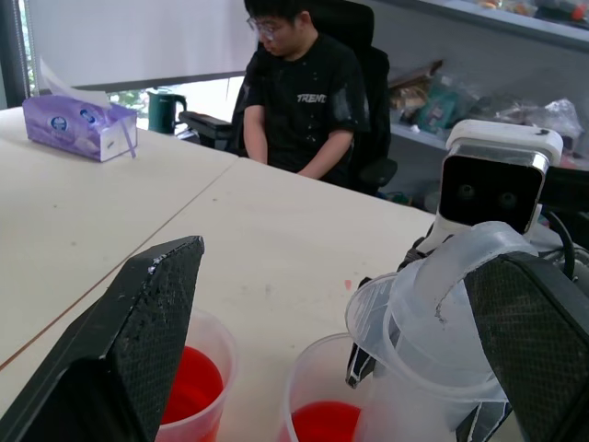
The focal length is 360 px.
What is the depth value of the spot at (558, 400), in cm? 6.2
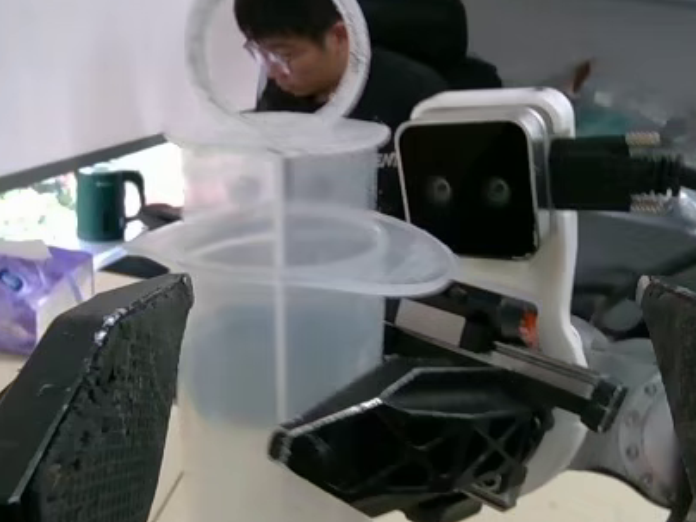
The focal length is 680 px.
What is the depth value of the spot at (600, 379), in cm? 16.3
